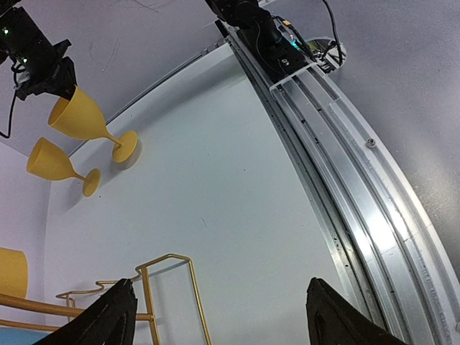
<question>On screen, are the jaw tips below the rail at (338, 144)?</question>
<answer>yes</answer>
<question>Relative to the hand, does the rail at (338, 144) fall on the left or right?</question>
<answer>right</answer>
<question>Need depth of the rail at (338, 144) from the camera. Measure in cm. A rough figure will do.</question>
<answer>29 cm</answer>
